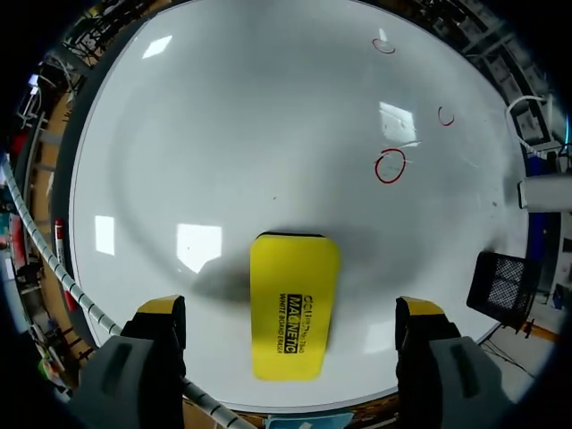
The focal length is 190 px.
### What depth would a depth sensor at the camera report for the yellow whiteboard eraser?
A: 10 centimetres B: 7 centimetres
A: 10 centimetres

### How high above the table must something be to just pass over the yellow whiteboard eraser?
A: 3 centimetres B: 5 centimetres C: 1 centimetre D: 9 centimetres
A: 3 centimetres

